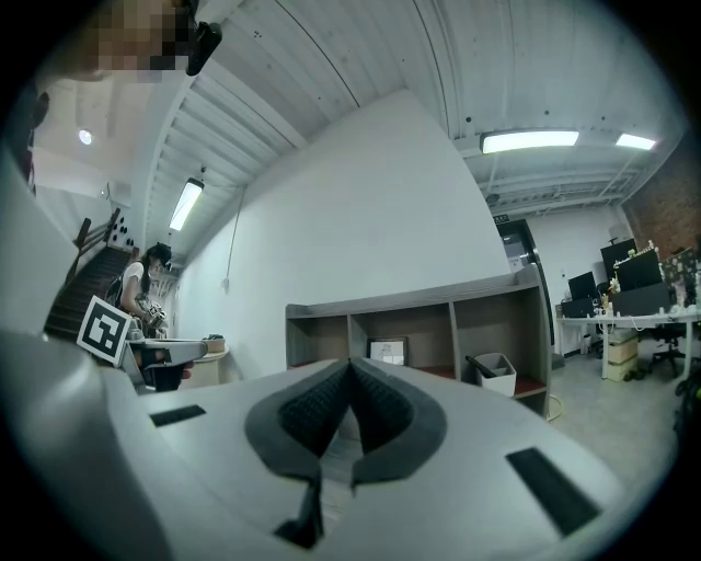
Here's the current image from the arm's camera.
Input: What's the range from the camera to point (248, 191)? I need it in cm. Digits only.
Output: 154.7
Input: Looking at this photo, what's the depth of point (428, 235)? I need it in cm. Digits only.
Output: 58.2
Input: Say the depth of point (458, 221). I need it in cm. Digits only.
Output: 53.5
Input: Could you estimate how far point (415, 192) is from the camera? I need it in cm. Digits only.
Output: 63.9
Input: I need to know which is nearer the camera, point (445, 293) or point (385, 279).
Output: point (445, 293)
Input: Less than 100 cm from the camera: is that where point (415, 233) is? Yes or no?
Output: yes
